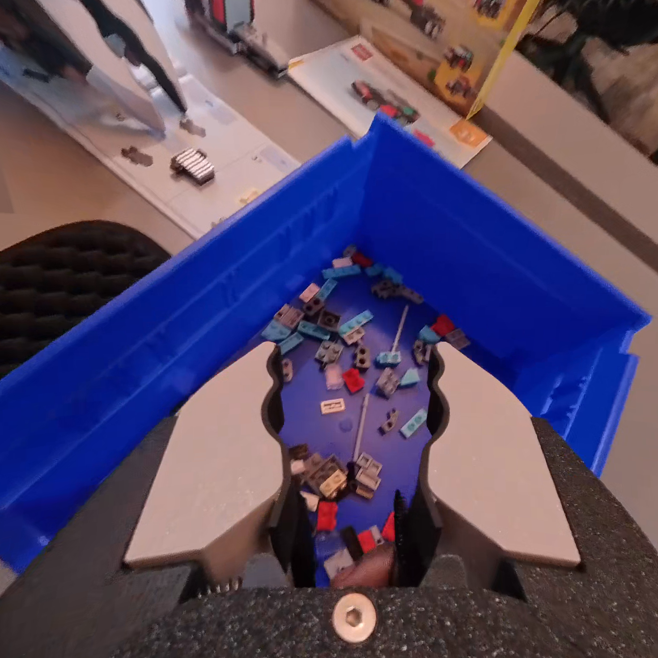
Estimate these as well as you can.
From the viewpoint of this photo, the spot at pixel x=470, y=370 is 11 centimetres away.
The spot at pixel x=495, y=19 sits 36 centimetres from the camera.
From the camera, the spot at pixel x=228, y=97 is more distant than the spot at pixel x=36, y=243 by 12 centimetres.
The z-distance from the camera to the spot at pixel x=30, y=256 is 25 centimetres.
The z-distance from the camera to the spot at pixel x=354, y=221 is 30 centimetres.
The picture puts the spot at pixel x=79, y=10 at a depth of 29 centimetres.
